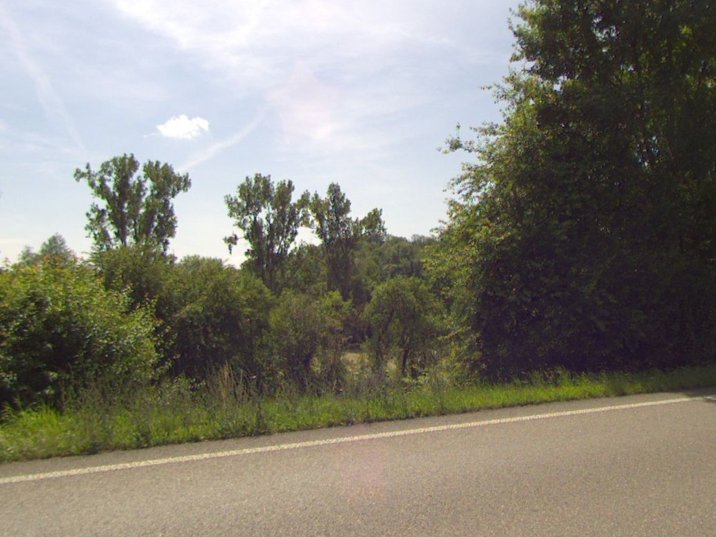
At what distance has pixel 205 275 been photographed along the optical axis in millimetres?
30087

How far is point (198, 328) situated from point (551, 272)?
20.6 m

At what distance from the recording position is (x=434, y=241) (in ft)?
42.2

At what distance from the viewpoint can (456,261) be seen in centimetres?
1089

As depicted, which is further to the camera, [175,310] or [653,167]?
[175,310]

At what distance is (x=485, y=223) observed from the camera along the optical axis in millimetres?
11176

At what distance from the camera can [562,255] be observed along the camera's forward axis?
1138cm

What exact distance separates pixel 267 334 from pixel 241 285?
3.39m

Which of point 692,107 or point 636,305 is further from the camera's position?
point 692,107

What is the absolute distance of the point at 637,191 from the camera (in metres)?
12.7

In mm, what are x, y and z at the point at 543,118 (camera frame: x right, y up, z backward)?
(3367, 2608, -12273)

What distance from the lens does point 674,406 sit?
7.57 meters

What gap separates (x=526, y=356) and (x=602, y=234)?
2.53 m

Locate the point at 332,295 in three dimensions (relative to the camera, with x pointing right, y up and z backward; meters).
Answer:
(-1.23, -1.28, -33.68)

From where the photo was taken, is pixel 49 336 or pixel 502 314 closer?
pixel 49 336

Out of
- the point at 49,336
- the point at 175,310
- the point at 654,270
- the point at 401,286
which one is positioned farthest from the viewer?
the point at 401,286

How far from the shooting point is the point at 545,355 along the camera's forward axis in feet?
41.5

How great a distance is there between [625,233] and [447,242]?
10.7ft

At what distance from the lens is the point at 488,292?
11.2 meters

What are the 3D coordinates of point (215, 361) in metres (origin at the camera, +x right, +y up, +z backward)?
(-5.80, -3.67, -27.64)

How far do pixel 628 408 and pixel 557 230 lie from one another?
4542mm

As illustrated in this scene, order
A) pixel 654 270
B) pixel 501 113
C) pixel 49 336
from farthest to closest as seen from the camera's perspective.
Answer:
pixel 501 113, pixel 654 270, pixel 49 336

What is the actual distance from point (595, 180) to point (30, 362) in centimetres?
1006
